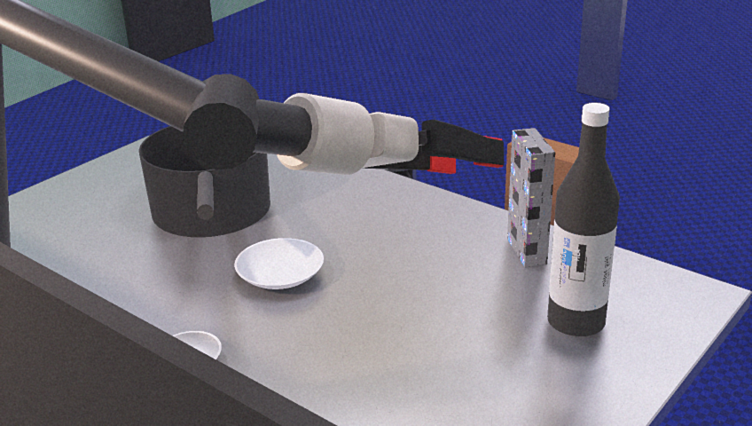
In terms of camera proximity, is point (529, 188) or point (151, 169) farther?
point (151, 169)

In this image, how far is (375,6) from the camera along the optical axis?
5.203 metres

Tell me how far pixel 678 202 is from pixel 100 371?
9.012ft

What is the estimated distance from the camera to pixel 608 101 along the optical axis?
154.35 inches

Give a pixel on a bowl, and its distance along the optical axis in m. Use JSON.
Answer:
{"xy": [278, 263], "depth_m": 1.366}

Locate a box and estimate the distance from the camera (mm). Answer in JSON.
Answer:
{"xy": [530, 196], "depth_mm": 1287}

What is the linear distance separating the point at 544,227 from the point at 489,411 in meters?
0.335

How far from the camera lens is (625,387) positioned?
1109 millimetres

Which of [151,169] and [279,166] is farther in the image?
[279,166]

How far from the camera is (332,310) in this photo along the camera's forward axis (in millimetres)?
1265

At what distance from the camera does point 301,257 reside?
136.9cm

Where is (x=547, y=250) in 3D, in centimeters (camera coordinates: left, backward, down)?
(-24.7, -133.6, 5.4)

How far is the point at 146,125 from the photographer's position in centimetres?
383.8

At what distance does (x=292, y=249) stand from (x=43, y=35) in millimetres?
682

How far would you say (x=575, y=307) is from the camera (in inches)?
46.38

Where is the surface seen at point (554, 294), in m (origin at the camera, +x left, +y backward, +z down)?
(-0.229, -1.193, 0.104)

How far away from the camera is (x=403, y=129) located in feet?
2.515

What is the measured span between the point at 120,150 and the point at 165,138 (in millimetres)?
236
